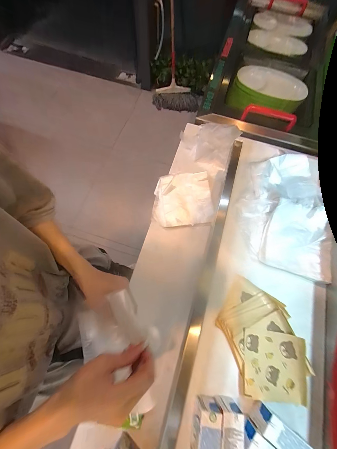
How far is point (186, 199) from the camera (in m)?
0.69
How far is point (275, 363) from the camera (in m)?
0.43
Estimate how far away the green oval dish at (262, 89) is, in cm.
97.8
